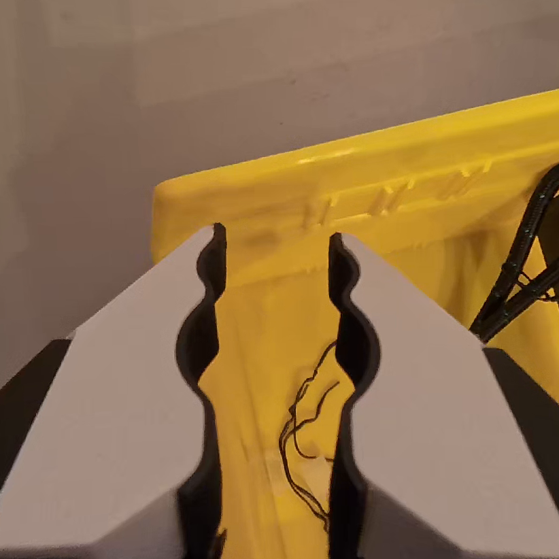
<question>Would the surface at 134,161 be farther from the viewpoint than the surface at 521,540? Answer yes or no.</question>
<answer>yes</answer>
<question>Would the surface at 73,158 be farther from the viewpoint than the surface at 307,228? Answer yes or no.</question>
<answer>yes</answer>
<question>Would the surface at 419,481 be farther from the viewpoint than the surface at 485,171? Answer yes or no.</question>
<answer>no</answer>
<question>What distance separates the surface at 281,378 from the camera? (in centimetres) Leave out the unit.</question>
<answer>22.5</answer>
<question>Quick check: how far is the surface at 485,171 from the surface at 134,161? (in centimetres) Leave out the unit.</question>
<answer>15.0</answer>
